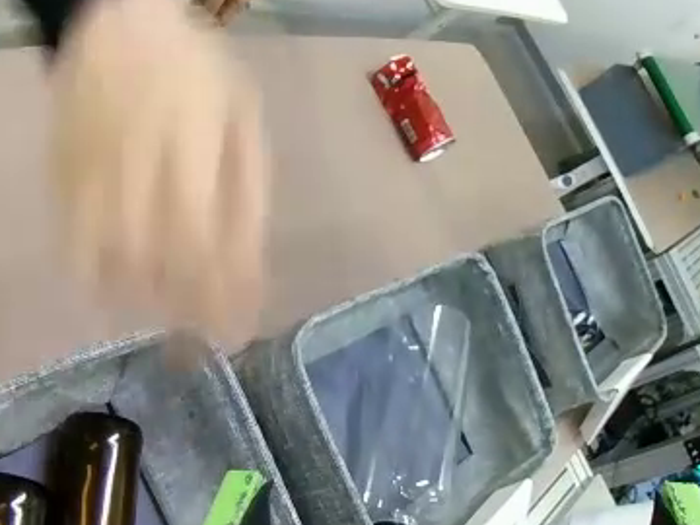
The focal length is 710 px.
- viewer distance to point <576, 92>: 1.822 m
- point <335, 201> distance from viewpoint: 0.731 m
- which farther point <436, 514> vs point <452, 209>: point <452, 209>
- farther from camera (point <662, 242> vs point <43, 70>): point <662, 242>
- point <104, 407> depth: 0.471 m
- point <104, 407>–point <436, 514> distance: 0.324 m
